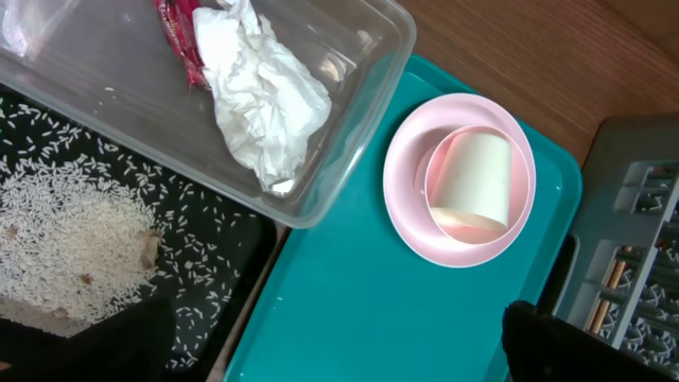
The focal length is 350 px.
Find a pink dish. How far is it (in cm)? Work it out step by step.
Position in the image: (453, 111)
Opposite edges: (459, 93), (459, 266)
Size in pixels = 266 - 93 = 173 px
Physical size: about 18.8 cm
Distance from the camera = focal length * physical size / size in pixels = 350 * 18.8 / 173 = 38.0 cm
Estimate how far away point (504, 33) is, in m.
0.401
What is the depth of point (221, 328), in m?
0.327
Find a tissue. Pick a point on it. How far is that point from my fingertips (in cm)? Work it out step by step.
Where the fingertips would meet: at (337, 314), depth: about 9.5 cm
Tissue: at (272, 100), depth: about 29.7 cm
Ahead = object depth - fingertip depth = 29.7 - 9.5 = 20.2 cm
Right of the fingertips: about -5.8 cm
Down from the fingertips: about -11.3 cm
Total distance = sqrt(ahead^2 + right^2 + down^2) = sqrt(20.2^2 + (-5.8)^2 + (-11.3)^2) = 23.9 cm
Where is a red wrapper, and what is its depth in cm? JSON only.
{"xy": [175, 28], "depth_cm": 27.6}
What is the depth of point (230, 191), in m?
0.246
